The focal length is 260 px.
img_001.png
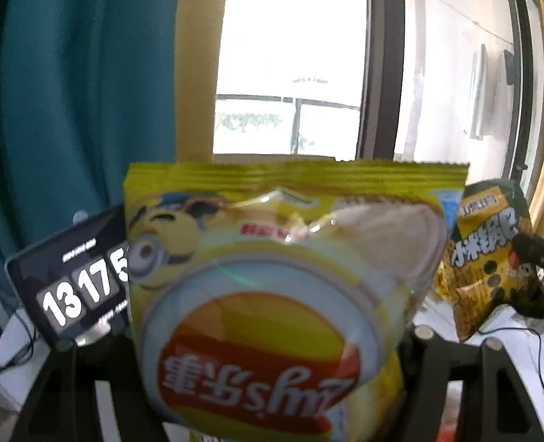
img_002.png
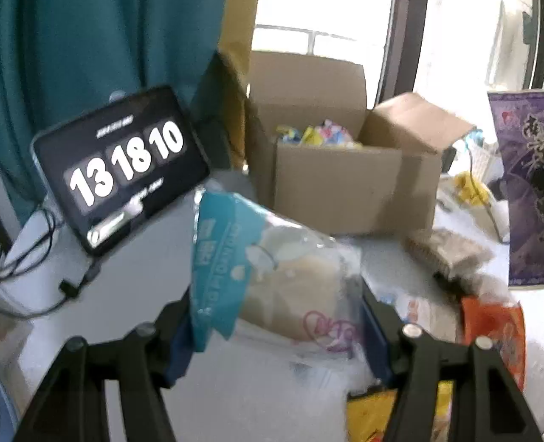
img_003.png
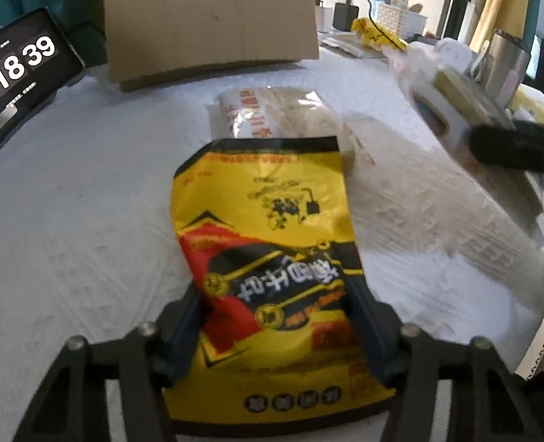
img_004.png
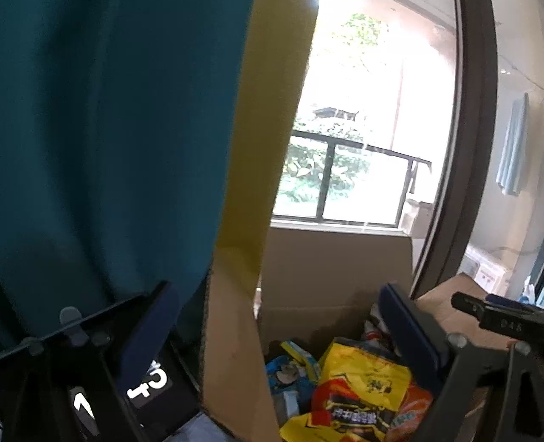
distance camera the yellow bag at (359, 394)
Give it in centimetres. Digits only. 22.7
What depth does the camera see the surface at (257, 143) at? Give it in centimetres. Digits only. 21.7
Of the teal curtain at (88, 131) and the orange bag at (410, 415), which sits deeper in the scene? orange bag
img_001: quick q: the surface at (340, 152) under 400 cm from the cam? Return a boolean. True
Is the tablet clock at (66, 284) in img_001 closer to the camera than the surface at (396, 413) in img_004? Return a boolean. False
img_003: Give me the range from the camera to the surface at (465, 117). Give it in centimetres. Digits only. 8.2
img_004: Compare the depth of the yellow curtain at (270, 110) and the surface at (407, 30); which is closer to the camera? yellow curtain at (270, 110)
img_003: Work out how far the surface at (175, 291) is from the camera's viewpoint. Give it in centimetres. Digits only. 12.2
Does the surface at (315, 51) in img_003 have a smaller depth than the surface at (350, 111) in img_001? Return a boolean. True
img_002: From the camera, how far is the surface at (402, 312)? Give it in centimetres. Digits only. 23.8
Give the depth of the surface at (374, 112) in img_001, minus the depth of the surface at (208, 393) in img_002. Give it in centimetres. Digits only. 31.9
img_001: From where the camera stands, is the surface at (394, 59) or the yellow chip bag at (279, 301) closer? yellow chip bag at (279, 301)
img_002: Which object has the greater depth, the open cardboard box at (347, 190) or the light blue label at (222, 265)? open cardboard box
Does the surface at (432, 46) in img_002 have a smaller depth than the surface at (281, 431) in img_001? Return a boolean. False
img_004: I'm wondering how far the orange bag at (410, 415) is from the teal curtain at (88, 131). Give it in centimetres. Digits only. 41.6
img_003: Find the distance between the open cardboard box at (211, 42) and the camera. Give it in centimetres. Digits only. 23.7
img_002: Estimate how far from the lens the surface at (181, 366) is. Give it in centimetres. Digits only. 7.2
